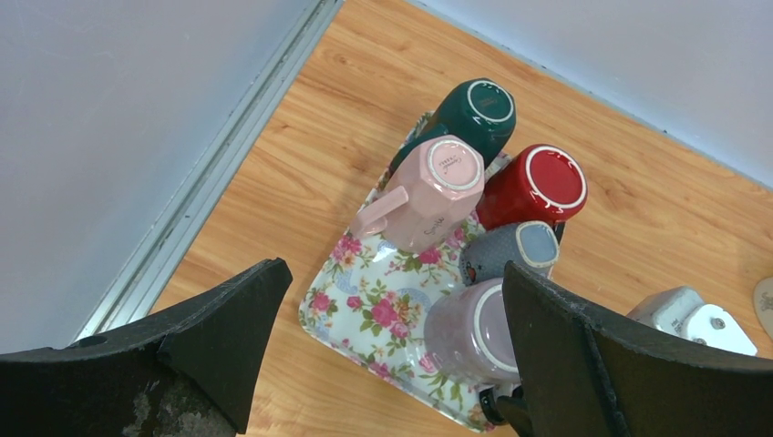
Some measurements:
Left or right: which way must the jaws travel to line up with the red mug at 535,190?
Pretty sure it's right.

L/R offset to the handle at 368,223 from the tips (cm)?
Approximately 2.1 cm left.

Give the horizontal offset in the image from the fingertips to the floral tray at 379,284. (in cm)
About 1.3 cm left, I think.

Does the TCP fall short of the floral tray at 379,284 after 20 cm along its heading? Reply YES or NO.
NO

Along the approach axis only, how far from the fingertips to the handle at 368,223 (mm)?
137 mm from the fingertips.

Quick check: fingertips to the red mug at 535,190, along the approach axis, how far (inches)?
It's 7.0 in.

